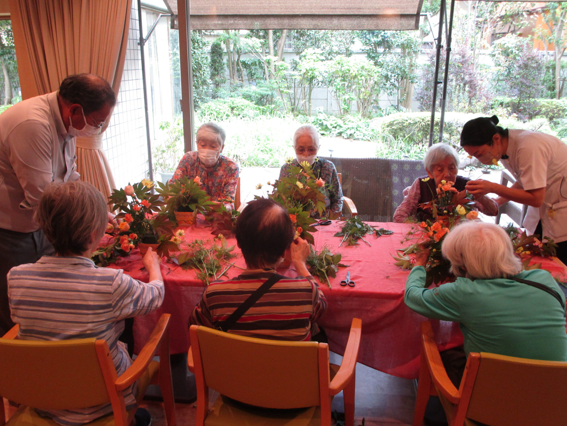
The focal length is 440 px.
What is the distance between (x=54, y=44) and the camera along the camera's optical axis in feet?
13.0

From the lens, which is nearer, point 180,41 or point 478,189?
point 478,189

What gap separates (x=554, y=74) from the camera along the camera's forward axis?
13.2 ft

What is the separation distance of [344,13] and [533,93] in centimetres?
191

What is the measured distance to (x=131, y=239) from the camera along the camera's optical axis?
2074mm

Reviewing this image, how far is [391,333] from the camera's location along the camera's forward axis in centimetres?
192

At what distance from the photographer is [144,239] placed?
2.11 metres

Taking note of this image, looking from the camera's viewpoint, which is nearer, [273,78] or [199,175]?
[199,175]

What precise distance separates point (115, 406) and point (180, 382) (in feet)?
3.00

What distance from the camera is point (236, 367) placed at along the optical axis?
1.36 metres

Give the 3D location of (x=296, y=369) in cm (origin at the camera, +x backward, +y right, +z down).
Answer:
(-130, 4, 46)

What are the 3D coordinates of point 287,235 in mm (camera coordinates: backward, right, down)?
(-1560, 15, 81)

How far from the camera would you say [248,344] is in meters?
1.29

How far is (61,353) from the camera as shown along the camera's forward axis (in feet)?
4.26

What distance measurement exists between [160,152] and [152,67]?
91cm

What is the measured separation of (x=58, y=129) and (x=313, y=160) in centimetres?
170

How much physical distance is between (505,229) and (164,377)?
183 centimetres

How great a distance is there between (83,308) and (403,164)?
289 centimetres

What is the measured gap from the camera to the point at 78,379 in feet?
4.50

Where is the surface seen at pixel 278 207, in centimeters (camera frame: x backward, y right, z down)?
(-157, -2, -2)

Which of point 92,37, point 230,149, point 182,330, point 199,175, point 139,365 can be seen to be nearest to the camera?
point 139,365

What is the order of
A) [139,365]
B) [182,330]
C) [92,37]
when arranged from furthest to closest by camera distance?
1. [92,37]
2. [182,330]
3. [139,365]

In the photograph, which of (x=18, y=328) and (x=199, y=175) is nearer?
(x=18, y=328)
